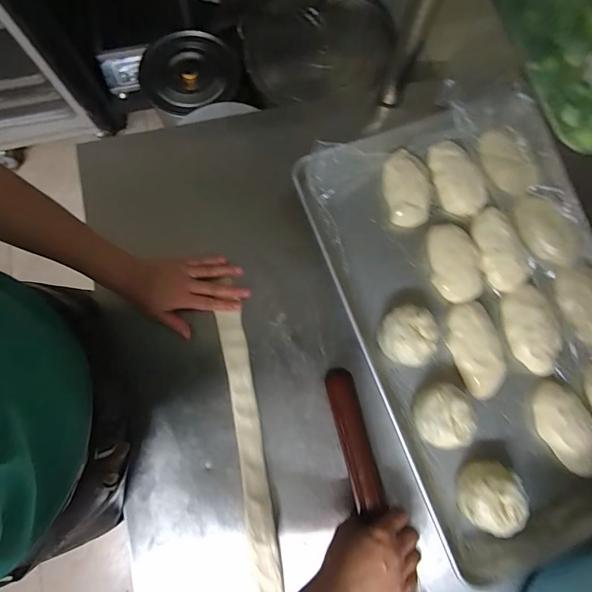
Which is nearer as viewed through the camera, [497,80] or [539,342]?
[539,342]

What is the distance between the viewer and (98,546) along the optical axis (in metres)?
1.273

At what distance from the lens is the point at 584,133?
231mm

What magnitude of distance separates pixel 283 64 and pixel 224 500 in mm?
1169

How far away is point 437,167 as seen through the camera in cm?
54.6

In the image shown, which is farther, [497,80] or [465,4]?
[465,4]

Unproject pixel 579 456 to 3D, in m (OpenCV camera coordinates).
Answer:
(0.376, 0.213, 0.462)

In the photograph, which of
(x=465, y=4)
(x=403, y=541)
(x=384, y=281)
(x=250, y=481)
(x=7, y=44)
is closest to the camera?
(x=403, y=541)

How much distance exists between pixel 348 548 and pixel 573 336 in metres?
0.430

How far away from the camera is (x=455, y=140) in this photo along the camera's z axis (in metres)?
0.565

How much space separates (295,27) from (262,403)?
3.601 ft

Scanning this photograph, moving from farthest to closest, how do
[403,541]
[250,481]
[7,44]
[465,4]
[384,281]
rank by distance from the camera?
1. [7,44]
2. [465,4]
3. [384,281]
4. [250,481]
5. [403,541]

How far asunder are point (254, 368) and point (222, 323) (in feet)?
0.258

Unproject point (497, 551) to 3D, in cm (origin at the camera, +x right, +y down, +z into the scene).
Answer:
(25.8, 32.8, 44.7)

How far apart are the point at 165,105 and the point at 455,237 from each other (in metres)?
1.031

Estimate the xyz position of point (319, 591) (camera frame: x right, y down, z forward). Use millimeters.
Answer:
(25, 305, 360)

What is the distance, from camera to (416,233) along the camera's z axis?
1.769ft

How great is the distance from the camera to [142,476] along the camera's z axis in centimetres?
46.0

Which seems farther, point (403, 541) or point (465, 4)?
point (465, 4)

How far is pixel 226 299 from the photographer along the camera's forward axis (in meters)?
0.499

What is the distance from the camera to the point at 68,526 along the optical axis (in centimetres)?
37.1

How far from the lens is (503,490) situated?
0.427 m

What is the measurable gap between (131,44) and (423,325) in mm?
1521
